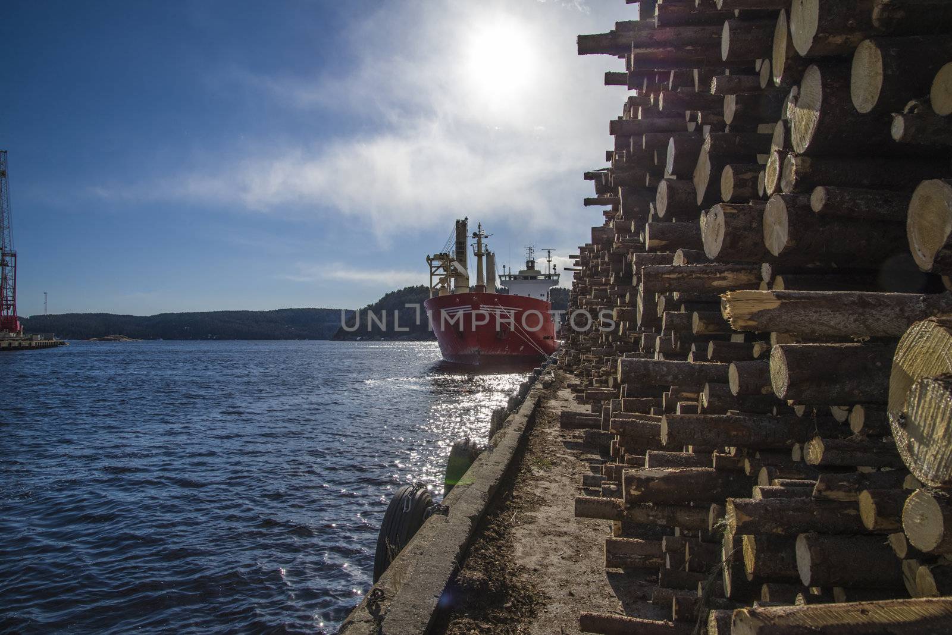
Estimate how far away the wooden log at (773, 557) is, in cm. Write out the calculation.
Edges: (743, 557), (795, 557)
True size ≈ 24.6 cm
Size in pixels = 795 − 743 = 52 px
Focal length ≈ 540 px
Depth = focal length × true size ÷ size in pixels = 540 × 24.6 ÷ 52 = 255.5 cm
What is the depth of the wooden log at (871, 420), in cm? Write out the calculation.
Edges: (848, 420), (888, 420)
True size ≈ 17.9 cm
Size in pixels = 888 − 848 = 40 px
Depth = focal length × true size ÷ size in pixels = 540 × 17.9 ÷ 40 = 241.7 cm
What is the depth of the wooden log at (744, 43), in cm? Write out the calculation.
Edges: (721, 40), (772, 40)
True size ≈ 29.9 cm
Size in pixels = 772 − 721 = 51 px
Depth = focal length × true size ÷ size in pixels = 540 × 29.9 ÷ 51 = 316.6 cm
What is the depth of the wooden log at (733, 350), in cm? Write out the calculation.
Edges: (707, 352), (753, 355)
True size ≈ 33.1 cm
Size in pixels = √((753 − 707)² + (355 − 352)²) = 46 px
Depth = focal length × true size ÷ size in pixels = 540 × 33.1 ÷ 46 = 388.6 cm
